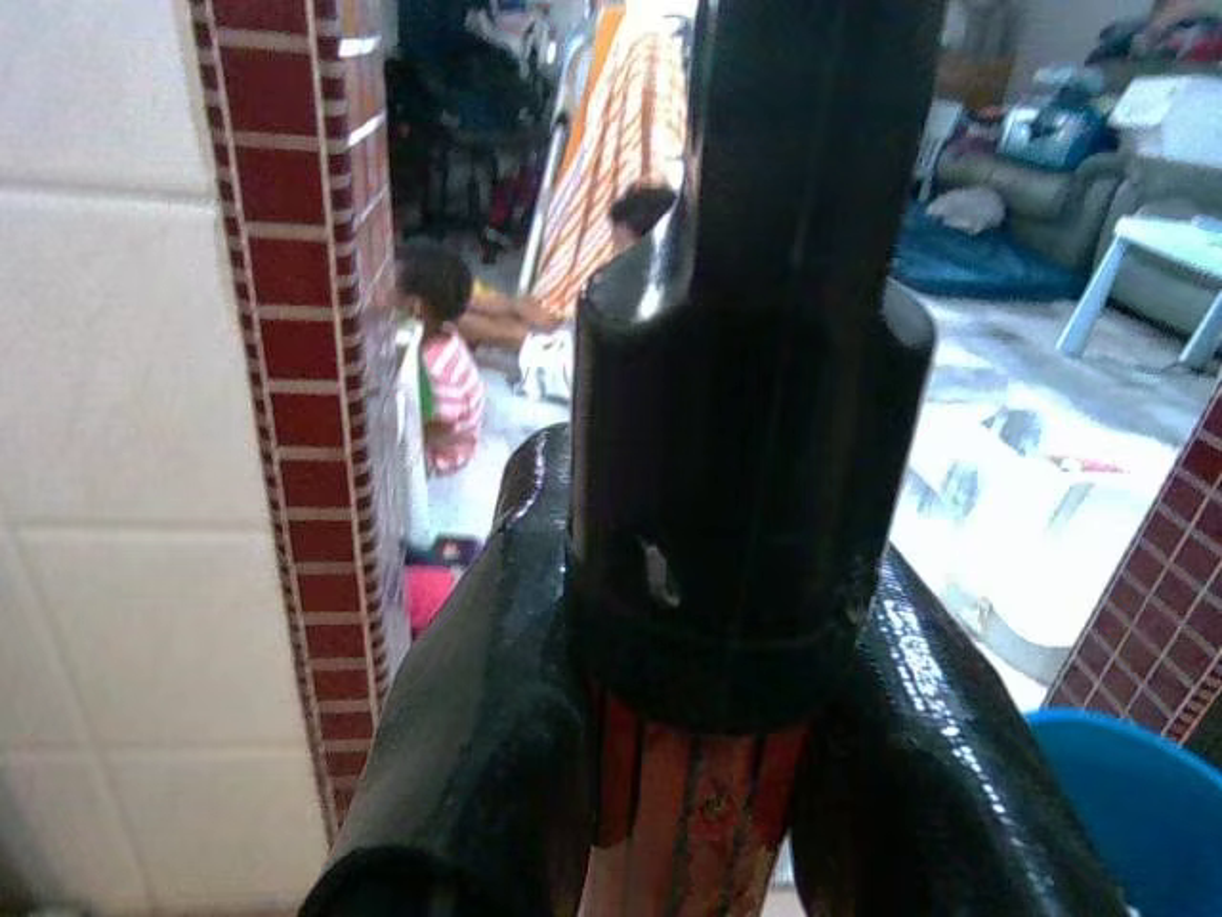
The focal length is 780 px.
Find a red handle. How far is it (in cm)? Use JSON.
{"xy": [692, 812], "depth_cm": 6.5}
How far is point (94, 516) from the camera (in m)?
0.54
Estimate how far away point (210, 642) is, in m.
0.61
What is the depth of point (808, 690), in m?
0.06
